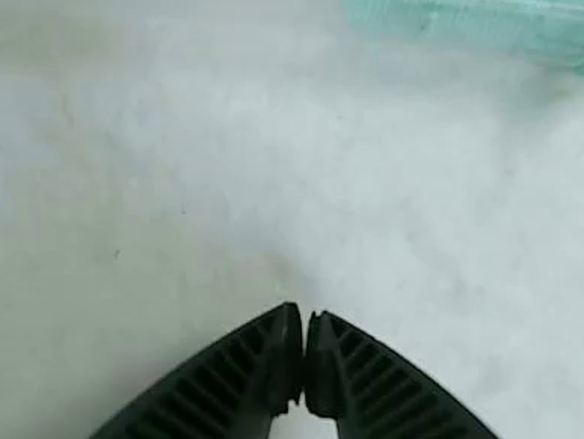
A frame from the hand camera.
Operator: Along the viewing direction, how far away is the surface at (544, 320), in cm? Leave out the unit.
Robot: 18.3
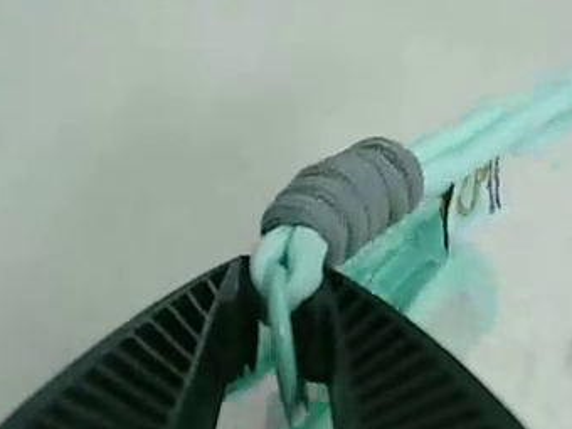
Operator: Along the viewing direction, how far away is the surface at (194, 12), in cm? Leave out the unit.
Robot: 43.8
